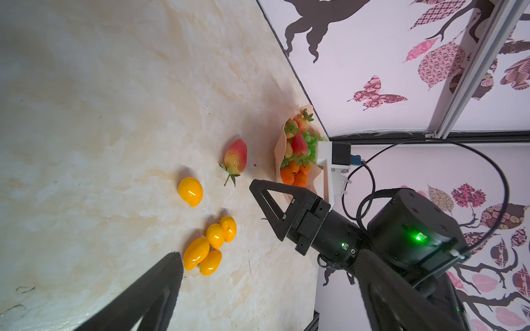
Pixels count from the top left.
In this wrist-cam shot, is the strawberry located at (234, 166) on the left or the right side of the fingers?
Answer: Left.
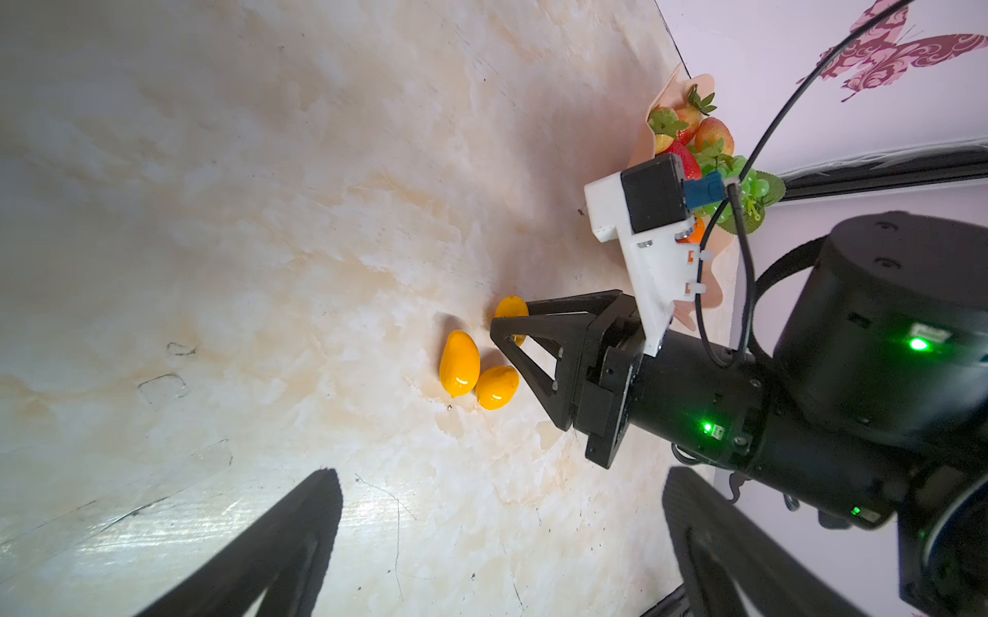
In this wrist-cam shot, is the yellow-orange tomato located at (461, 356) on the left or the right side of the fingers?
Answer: Left.
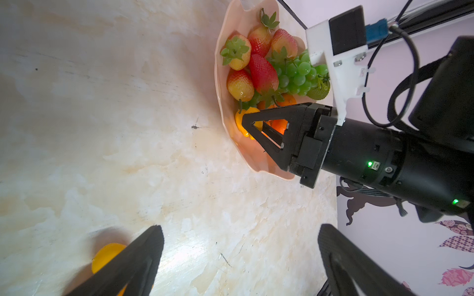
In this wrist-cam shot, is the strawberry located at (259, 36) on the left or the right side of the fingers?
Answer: Right.
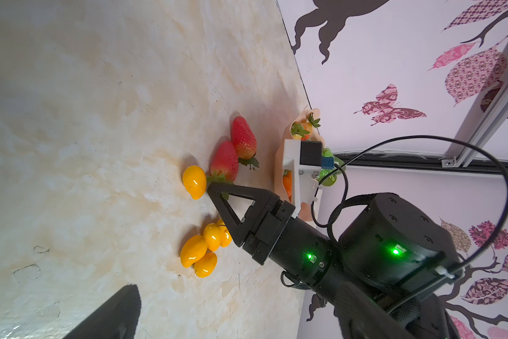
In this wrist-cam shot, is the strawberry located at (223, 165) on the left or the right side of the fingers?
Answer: Left.
